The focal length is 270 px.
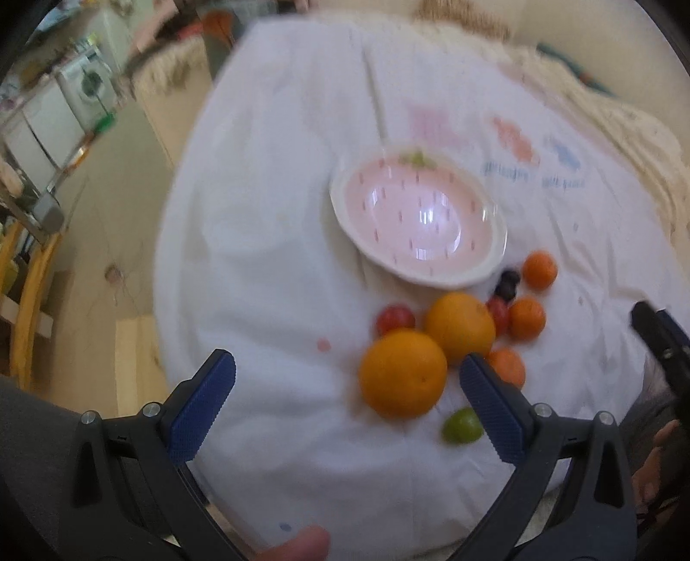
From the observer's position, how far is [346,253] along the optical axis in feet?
0.79

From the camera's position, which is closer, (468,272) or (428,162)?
(468,272)

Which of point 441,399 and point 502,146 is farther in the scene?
point 502,146

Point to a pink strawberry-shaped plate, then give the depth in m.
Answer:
(496,263), 0.232 m

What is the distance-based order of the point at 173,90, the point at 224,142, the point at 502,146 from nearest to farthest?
the point at 224,142 → the point at 502,146 → the point at 173,90

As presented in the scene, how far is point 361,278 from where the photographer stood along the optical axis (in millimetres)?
235

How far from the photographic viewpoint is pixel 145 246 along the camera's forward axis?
79.8cm

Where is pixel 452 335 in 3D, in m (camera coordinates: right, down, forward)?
(0.077, 0.042, 0.181)

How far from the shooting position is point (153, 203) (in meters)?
0.88

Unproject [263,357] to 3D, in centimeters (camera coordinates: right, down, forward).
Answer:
(-6.2, 6.0, 18.6)

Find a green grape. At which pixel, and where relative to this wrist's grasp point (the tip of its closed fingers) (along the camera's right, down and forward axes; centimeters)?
(462, 426), offset (8.3, 7.3, 2.6)

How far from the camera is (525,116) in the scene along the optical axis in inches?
17.16

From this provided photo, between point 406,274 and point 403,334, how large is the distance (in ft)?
0.19

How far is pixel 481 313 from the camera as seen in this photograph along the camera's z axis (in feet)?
0.61

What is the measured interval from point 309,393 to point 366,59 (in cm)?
63.8

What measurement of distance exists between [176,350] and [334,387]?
0.14 meters

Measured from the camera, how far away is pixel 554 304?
0.777 feet

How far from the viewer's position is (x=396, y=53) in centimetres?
49.9

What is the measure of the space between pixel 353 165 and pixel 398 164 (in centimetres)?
6.3
